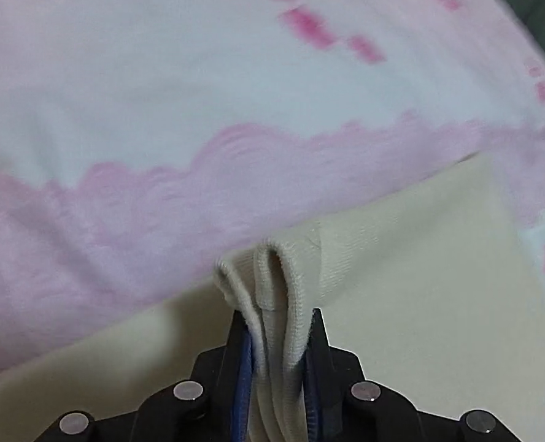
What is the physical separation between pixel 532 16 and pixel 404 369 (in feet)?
5.654

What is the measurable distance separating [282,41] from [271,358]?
8.14 inches

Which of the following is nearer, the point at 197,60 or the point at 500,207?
the point at 197,60

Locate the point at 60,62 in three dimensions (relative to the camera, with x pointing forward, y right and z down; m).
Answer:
(0.164, -0.112, -0.084)

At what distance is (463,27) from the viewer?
442 millimetres

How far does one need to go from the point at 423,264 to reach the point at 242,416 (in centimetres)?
19.2

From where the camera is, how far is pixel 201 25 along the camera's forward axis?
0.211 metres

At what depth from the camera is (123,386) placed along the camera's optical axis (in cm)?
13.8

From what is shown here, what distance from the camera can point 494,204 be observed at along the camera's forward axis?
1.010ft

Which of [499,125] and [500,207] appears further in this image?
[499,125]

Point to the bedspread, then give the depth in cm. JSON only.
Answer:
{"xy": [97, 53], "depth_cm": 17.6}

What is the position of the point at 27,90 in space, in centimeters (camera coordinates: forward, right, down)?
(15.3, -12.3, -6.6)

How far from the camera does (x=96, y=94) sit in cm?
17.1

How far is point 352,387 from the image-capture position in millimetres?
76

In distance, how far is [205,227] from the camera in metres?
0.180

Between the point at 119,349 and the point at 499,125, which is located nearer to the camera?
the point at 119,349

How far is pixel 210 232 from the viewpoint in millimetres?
181

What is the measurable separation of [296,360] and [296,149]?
0.140 m
